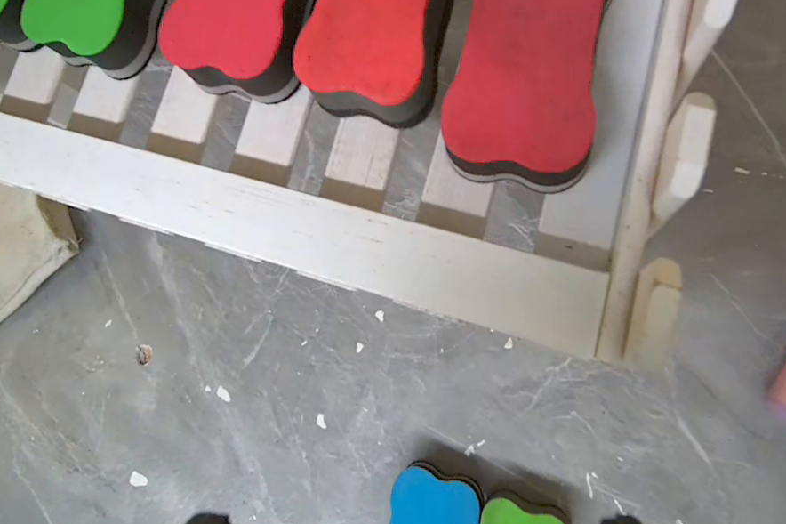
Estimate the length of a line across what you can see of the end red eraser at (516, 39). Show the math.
Real size ≈ 3.2 cm
Edges: (468, 32), (595, 51)
Size in pixels = √((595 − 468)² + (51 − 32)²) = 128 px
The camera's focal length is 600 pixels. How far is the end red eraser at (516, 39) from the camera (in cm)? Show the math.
Distance = focal length × real size / size in pixels = 600 × 3.2 / 128 = 15.0 cm
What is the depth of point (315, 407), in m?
0.30
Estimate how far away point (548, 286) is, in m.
0.15
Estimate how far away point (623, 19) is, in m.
0.17
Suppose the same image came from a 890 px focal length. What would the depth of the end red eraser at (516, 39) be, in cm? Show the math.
Distance = focal length × real size / size in pixels = 890 × 3.2 / 128 = 22.2 cm
